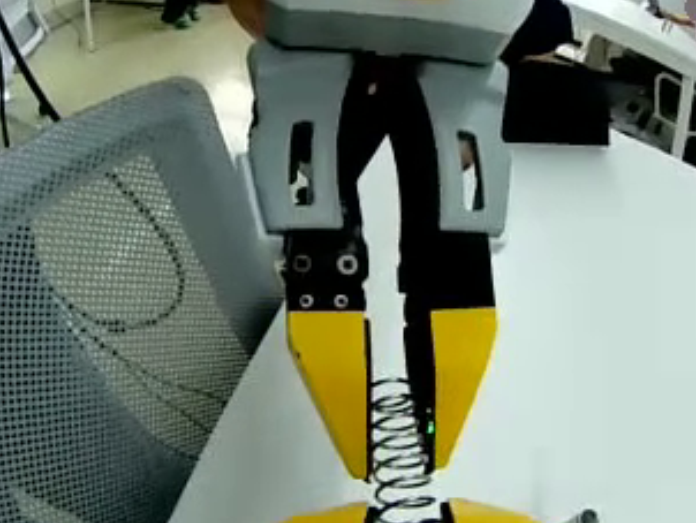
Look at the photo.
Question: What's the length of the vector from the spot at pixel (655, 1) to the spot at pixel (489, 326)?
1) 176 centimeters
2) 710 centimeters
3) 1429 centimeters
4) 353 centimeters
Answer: 4) 353 centimeters

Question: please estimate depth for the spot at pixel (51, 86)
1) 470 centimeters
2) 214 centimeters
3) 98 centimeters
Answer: 2) 214 centimeters

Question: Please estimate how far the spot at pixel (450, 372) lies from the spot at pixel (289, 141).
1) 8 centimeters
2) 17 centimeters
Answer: 1) 8 centimeters

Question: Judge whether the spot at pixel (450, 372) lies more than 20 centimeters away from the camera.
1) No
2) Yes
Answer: 1) No

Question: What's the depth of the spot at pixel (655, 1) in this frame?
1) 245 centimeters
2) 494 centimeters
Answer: 1) 245 centimeters

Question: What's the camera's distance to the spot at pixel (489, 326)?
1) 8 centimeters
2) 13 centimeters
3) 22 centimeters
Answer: 2) 13 centimeters

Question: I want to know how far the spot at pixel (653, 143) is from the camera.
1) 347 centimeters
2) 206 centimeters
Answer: 2) 206 centimeters

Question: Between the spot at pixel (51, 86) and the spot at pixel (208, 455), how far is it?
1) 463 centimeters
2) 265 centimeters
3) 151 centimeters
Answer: 2) 265 centimeters

